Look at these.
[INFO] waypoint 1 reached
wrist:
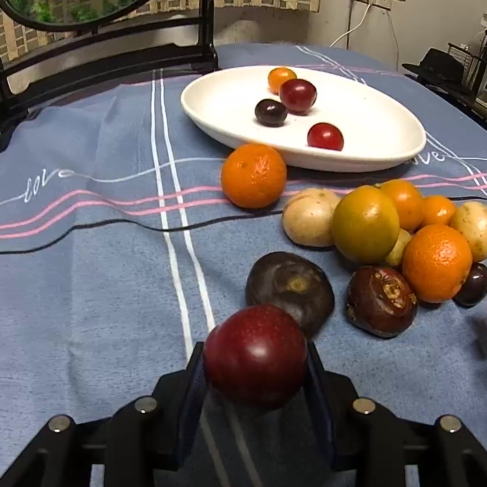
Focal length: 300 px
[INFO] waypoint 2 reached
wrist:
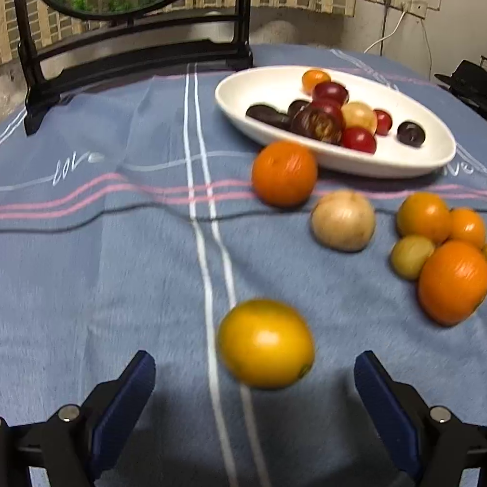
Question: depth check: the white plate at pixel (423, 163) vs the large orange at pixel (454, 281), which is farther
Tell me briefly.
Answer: My answer is the white plate.

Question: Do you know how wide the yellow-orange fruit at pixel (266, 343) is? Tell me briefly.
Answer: 0.039 m wide.

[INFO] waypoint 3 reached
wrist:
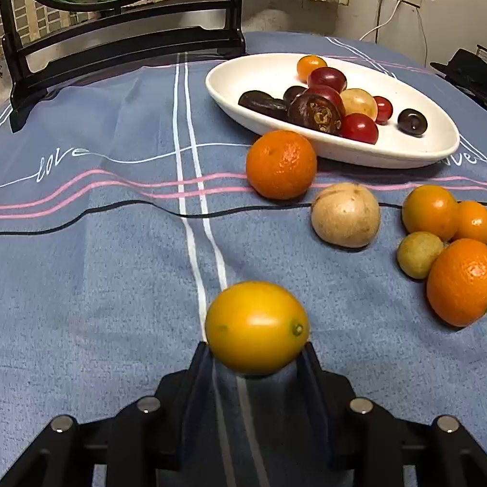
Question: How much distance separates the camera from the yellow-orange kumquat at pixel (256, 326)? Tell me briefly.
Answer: It's 0.099 m away.

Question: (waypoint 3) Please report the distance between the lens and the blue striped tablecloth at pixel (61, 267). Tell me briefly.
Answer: It's about 0.149 m away.

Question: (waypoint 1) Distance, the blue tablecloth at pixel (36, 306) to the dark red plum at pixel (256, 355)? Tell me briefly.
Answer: About 0.143 m.

